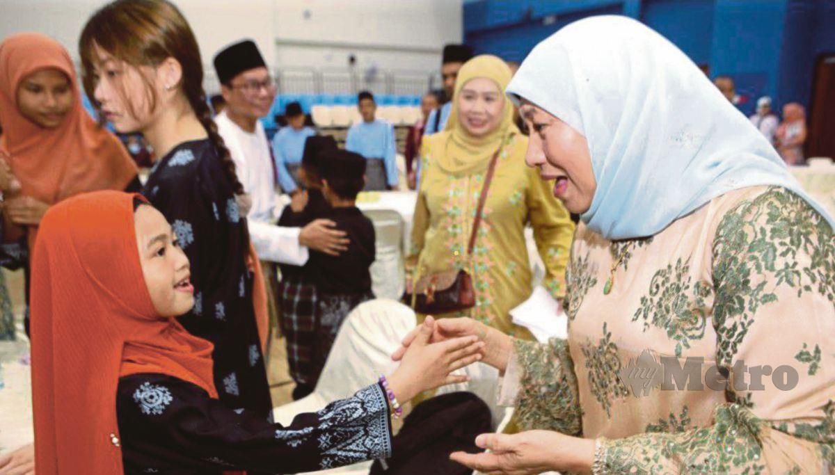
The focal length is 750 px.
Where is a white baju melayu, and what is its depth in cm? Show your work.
Pixel: (259, 194)
Edges: (225, 112), (289, 263)
Size in the image = sqrt((289 - 225)^2 + (263 - 112)^2) = 164 px
Actual size: about 62.0 cm
Distance = focal length * actual size / size in the image = 750 * 62.0 / 164 = 283.5 cm
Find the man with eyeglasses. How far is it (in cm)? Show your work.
Pixel: (261, 167)
Edges: (229, 48), (274, 320)
Size in the image = sqrt((274 - 229)^2 + (320 - 48)^2) = 276 px
Actual size: about 104.4 cm
Distance = focal length * actual size / size in the image = 750 * 104.4 / 276 = 283.7 cm
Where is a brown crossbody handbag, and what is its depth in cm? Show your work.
Pixel: (454, 279)
Edges: (430, 313), (500, 148)
Size in the image = sqrt((500 - 430)^2 + (313 - 148)^2) = 179 px
Actual size: about 54.2 cm
Distance = focal length * actual size / size in the image = 750 * 54.2 / 179 = 227.1 cm
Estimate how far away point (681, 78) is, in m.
1.327
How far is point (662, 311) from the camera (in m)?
1.316
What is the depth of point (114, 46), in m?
1.620
